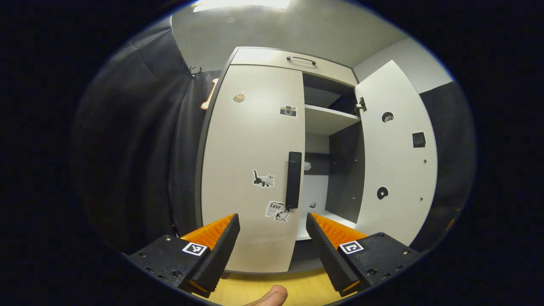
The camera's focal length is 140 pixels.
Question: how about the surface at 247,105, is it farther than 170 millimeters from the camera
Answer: yes

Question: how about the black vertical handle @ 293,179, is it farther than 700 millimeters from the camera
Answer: no

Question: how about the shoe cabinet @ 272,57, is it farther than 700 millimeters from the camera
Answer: no

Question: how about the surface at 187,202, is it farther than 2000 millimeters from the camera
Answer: no

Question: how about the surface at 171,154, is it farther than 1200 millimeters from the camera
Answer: no

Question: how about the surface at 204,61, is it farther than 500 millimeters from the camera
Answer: yes

